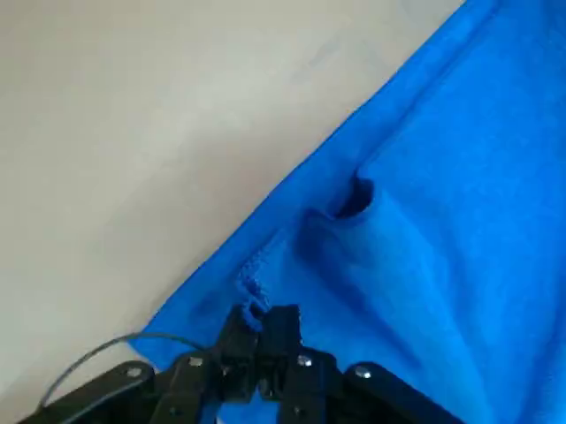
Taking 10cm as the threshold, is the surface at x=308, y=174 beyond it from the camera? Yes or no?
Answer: yes
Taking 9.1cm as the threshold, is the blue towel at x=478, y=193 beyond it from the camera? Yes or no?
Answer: yes
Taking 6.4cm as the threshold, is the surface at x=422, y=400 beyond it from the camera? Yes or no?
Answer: yes
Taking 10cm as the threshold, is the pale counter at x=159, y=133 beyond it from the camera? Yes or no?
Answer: yes
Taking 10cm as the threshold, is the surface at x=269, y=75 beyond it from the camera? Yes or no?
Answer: yes
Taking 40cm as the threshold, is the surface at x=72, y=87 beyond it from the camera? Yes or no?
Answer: no
